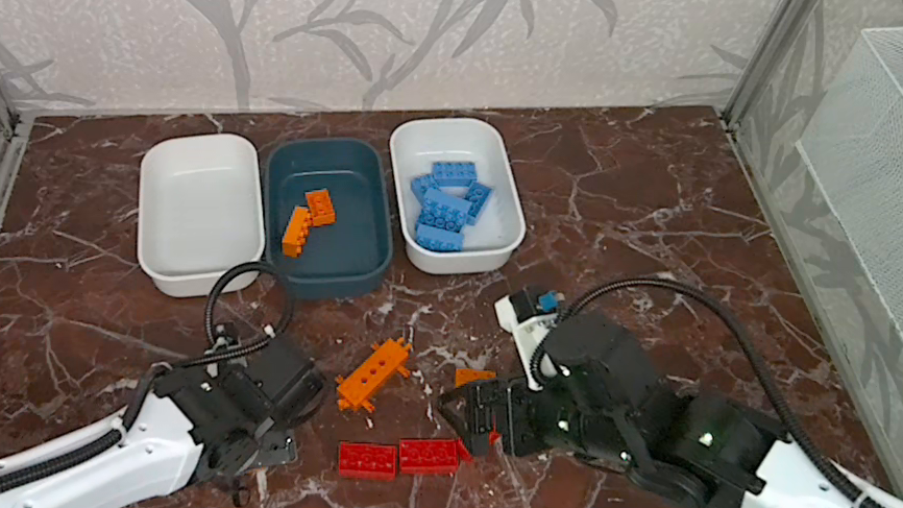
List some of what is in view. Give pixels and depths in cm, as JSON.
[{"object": "orange lego brick", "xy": [296, 231], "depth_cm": 105.1}, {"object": "blue lego brick", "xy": [428, 191], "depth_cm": 108.1}, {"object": "blue lego brick", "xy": [476, 193], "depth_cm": 110.4}, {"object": "blue lego brick held", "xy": [456, 174], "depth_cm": 113.1}, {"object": "red lego brick", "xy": [358, 461], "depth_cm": 86.8}, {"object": "teal plastic bin", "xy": [339, 260], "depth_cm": 107.6}]
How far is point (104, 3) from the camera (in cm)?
110.8
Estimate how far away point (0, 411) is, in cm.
91.9
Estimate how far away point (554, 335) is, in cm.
62.4
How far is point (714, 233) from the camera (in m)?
1.091
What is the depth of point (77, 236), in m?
1.088
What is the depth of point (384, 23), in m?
1.144
